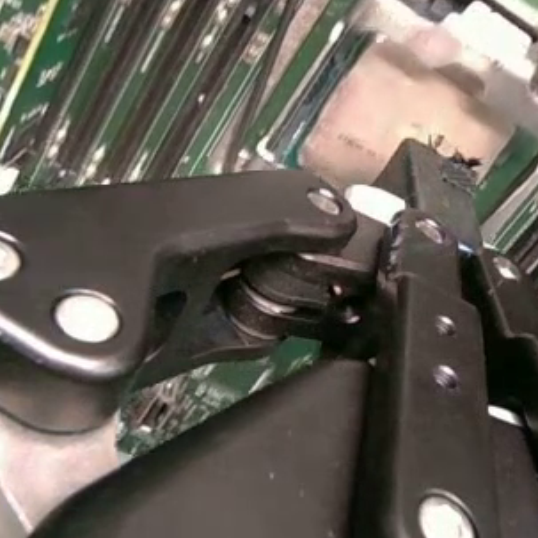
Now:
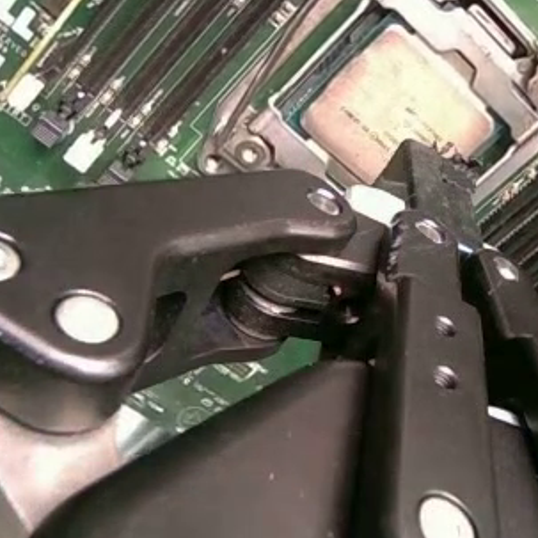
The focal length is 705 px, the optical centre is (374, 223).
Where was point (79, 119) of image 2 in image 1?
hidden
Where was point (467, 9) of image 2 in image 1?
[460, 1]
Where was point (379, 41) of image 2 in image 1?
[367, 56]
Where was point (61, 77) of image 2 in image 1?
[39, 158]
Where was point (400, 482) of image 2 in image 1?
on the gripper
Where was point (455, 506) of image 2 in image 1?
on the gripper
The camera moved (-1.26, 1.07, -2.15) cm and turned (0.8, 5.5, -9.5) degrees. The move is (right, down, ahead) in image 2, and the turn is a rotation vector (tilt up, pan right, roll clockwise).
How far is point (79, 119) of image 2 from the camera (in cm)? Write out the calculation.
In image 1: hidden, so can't triangulate
Depth by eye ≈ 18.7 cm
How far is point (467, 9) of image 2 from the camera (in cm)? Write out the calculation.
In image 1: (460, 1)
Lens distortion: small
With the camera's turn undone = (460, 1) rotated by (-0.8, -5.5, 9.5) degrees = (426, 25)
Parallax in x = 426 - 467 = -41 px
Pixels from centre = 426 - 374 = 52 px
Depth = (focal length · move right - pixels from centre · move ahead) / parallax = (705 · (-1.26) - 52 · (-2.15)) / (-41) = (-888.3 - (-111.8)) / (-41) = -776.5 / (-41) = 18.9 cm
